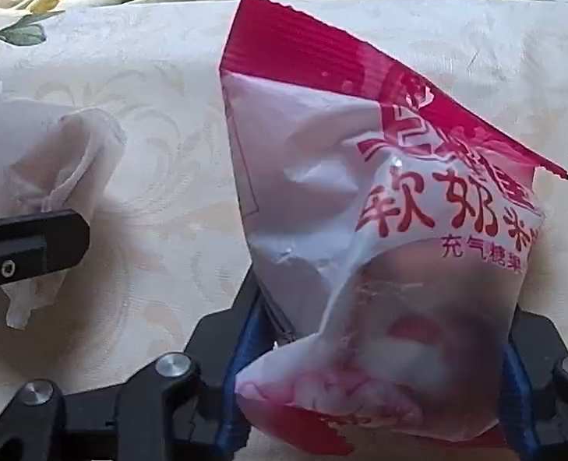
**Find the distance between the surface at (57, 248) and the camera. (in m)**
0.137m

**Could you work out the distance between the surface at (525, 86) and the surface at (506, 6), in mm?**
53mm

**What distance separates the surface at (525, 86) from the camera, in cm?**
15.8cm

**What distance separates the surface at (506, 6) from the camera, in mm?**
181mm

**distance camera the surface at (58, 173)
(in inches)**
5.7in

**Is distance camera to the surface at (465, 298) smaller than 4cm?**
no

